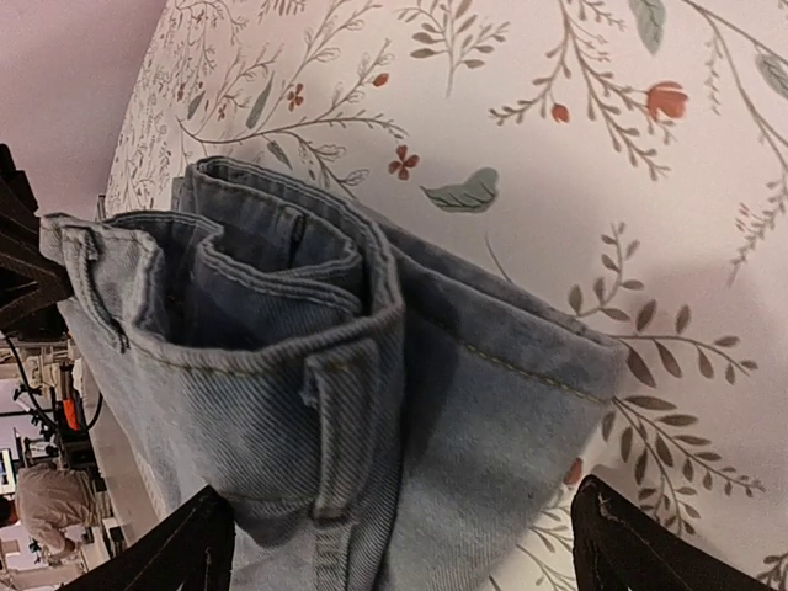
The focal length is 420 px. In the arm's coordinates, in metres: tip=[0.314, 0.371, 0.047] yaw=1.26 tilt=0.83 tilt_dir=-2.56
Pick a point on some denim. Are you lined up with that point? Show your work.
Denim: pixel (382, 339)
Spot straight below the gripper: (430, 492)
Offset right in the image ~ 0.001 m
Offset up in the image ~ 0.042 m
Image right, in the arm's axes = (cos(yaw), sin(yaw)) = (cos(1.26), sin(1.26)) = (0.306, 0.952)
Image up, in the arm's axes = (-sin(yaw), cos(yaw)) = (-0.952, 0.306)
Move = offset right * image right + offset up * image up = 0.001 * (0.306, 0.952) + 0.042 * (-0.952, 0.306) = (-0.040, 0.014) m
New position = tip + move = (0.314, 0.371) + (-0.040, 0.014) = (0.274, 0.385) m
Distance to move = sqrt((-0.040)**2 + 0.014**2) = 0.042 m
Lined up (within 0.02 m)? 0.042 >= 0.02, so no
